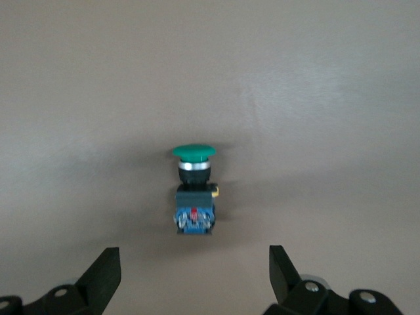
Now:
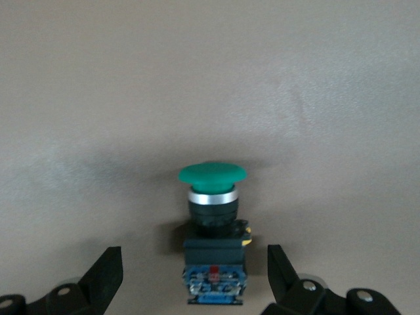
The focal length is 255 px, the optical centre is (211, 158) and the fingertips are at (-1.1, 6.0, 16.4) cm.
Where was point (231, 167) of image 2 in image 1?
[206, 146]
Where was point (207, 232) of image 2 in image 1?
[190, 187]
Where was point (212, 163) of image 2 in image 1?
[195, 145]
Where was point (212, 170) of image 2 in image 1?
[194, 148]
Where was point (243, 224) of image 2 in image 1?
[213, 185]
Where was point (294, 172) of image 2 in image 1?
[250, 152]
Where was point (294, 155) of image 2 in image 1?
[249, 141]
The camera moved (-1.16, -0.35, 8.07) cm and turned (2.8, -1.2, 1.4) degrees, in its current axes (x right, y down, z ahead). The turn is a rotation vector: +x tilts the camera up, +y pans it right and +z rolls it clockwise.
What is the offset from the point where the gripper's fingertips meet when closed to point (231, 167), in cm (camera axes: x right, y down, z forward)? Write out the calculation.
Same point in image 1: (206, 146)
Lens distortion: small
Without the rotation = (206, 146) rotated by (-2.8, 1.2, -1.4) degrees = (211, 159)
Disparity in x = 211 − 231 = -20 px
Pixels from centre = 211 − 211 = 0 px
Depth = (focal length × move right − pixels from centre × move ahead) / disparity = (255 × (-1.16) − 0 × 8.07) / (-20) = (-295.8 − 0) / (-20) = -295.8 / (-20) = 14.8 cm
Right of the camera = (x − centre x) × depth / focal length = (231 − 211) × 14.8 / 255 = 1.2 cm
Down from the camera = (y − centre y) × depth / focal length = (167 − 158) × 14.8 / 255 = 0.5 cm
From the fingertips = (right, down, depth) − fingertips = (1.2, 0.5, 14.8) − (-1.1, 6.0, 16.4) = (2.3, -5.5, -1.6) cm
Is that point where the fingertips would close? no
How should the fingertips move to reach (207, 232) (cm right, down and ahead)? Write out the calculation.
Same point in image 1: (190, 187)
Lens distortion: small
Without the rotation = (190, 187) rotated by (-2.8, 1.2, -1.4) degrees = (196, 200)
Disparity in y = 200 − 232 = -32 px
Pixels from centre = 200 − 158 = 42 px
Depth = (focal length × move down − pixels from centre × move ahead) / disparity = (255 × (-0.35) − 42 × 8.07) / (-32) = (-89.25 − 338.94) / (-32) = -428.19 / (-32) = 13.4 cm
Right of the camera = (x − centre x) × depth / focal length = (207 − 211) × 13.4 / 255 = -0.2 cm
Down from the camera = (y − centre y) × depth / focal length = (232 − 158) × 13.4 / 255 = 3.9 cm
From the fingertips = (right, down, depth) − fingertips = (-0.2, 3.9, 13.4) − (-1.1, 6.0, 16.4) = (0.9, -2.1, -3.0) cm
Is that point where the fingertips would close? no
